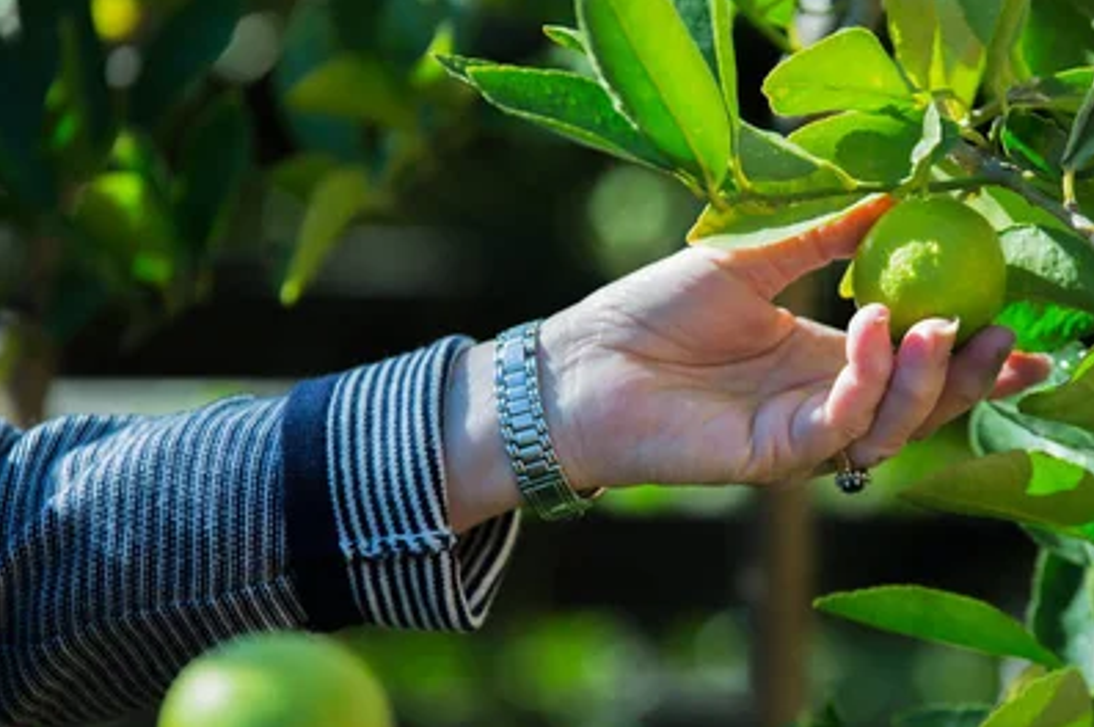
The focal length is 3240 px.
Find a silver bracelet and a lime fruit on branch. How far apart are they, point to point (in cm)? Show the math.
Silver bracelet: at (530, 428), depth ~ 105.5 cm
Lime fruit on branch: at (932, 265), depth ~ 94.2 cm
Offset in the image plane ~ 13.4 cm
Depth offset = 105.5 - 94.2 = 11.3 cm
Total distance = sqrt(offset in the image plane**2 + depth offset**2) = sqrt(13.4**2 + 11.3**2) = 17.5 cm
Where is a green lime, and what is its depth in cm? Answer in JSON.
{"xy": [279, 722], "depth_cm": 81.2}
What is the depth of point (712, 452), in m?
1.049
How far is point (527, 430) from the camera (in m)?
1.055
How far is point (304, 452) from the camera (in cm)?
106.6
